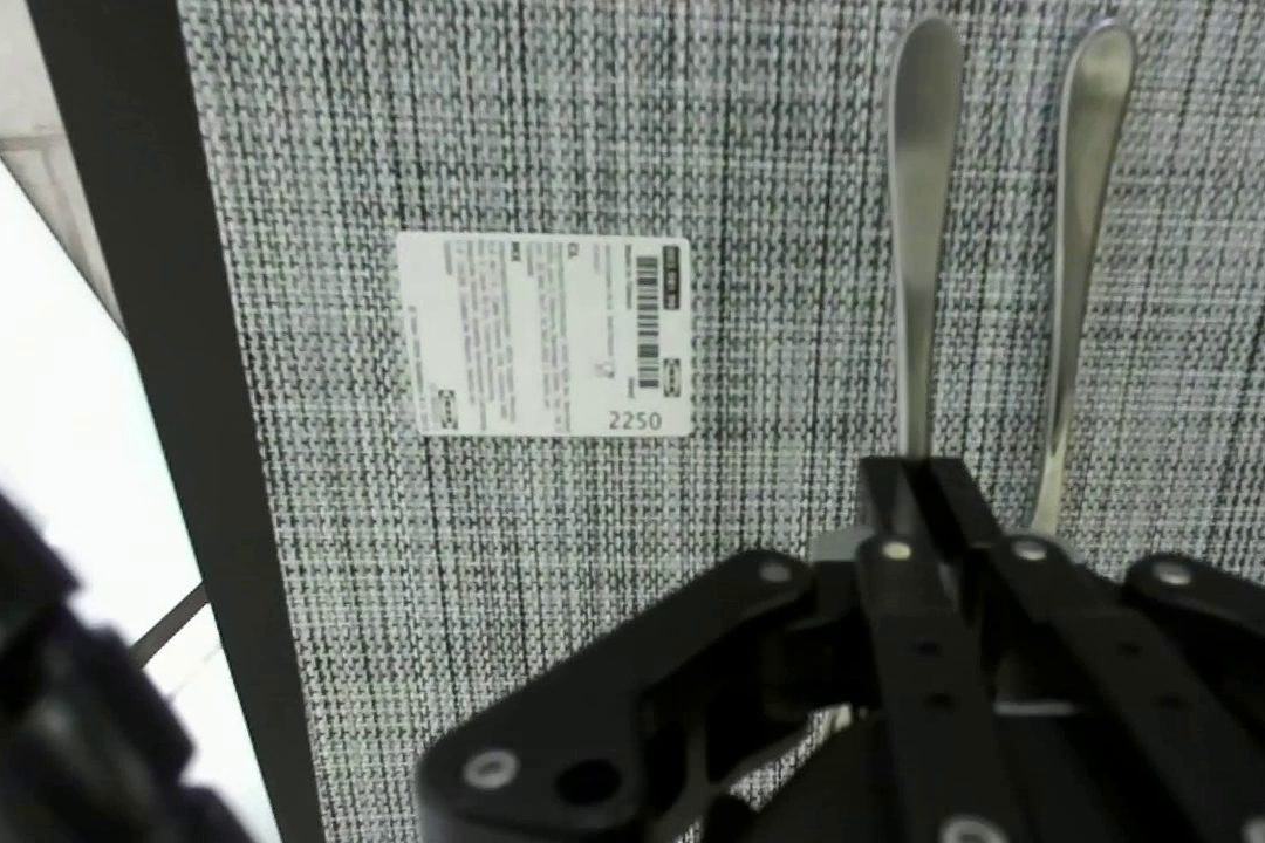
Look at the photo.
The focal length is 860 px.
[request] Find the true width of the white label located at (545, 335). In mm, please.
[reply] 62mm
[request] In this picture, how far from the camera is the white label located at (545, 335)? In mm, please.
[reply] 186mm
